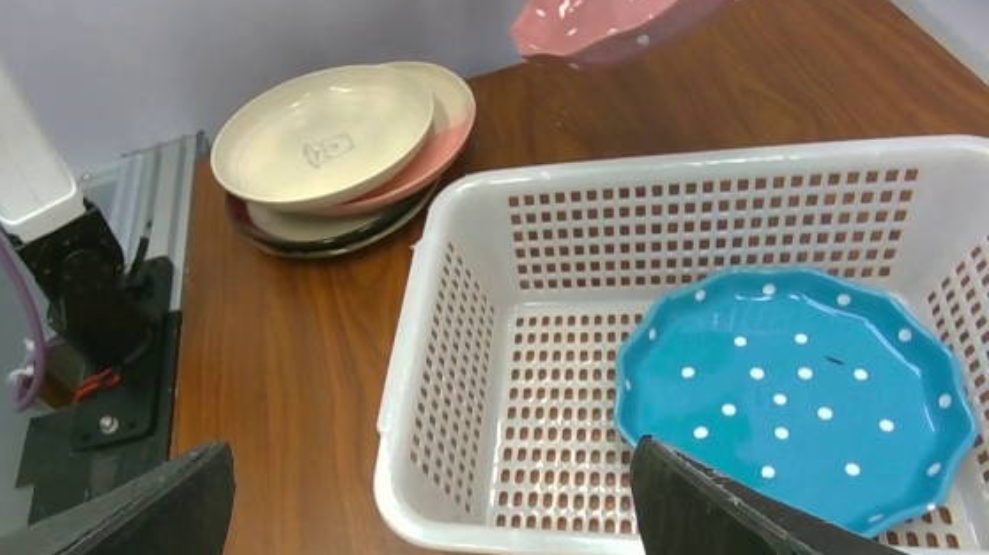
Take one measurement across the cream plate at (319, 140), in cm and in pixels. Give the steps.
True size: about 19.5 cm
Edge pixels: (220, 182), (428, 93)
Apparent size = sqrt((428 - 220)^2 + (182 - 93)^2) = 226 px
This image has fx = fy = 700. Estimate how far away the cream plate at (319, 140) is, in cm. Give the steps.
Depth = focal length * true size / apparent size = 700 * 19.5 / 226 = 60.4 cm
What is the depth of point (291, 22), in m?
0.688
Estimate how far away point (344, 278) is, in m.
0.597
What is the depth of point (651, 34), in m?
0.389
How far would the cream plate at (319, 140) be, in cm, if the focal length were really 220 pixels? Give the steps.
Depth = focal length * true size / apparent size = 220 * 19.5 / 226 = 19.0 cm
